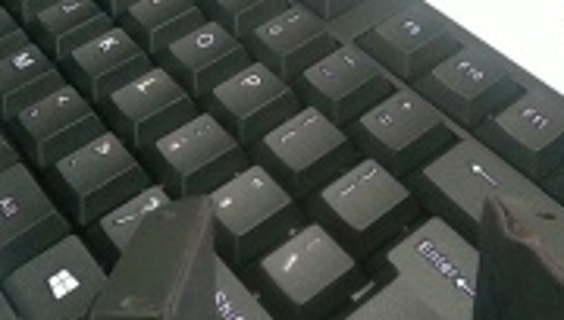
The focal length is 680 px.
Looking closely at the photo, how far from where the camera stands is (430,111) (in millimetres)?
150

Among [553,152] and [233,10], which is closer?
[553,152]

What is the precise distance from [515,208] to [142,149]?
3.45 inches

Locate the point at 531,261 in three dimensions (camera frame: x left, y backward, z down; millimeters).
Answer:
(-29, -79, 12)

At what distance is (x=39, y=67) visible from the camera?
0.165 m

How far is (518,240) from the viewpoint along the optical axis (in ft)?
0.271

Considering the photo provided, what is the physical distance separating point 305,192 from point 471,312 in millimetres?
41

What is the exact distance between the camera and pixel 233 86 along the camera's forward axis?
157mm

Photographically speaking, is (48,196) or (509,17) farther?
(509,17)

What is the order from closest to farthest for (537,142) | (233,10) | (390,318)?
1. (390,318)
2. (537,142)
3. (233,10)

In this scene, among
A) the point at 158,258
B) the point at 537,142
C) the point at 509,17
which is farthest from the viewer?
the point at 509,17

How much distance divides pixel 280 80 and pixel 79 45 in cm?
5.2

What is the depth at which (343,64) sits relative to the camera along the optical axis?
15.9 centimetres

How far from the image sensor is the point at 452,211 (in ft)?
0.442

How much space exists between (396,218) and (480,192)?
1.8 cm

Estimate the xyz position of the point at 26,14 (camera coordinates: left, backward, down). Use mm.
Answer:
(66, -180, -38)

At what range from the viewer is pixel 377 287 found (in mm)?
126

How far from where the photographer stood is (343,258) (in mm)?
128

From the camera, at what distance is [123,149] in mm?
148

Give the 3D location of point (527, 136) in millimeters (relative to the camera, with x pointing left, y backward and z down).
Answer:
(-52, -143, -5)

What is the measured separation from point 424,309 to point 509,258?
0.129 feet

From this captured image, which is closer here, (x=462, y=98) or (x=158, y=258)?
(x=158, y=258)
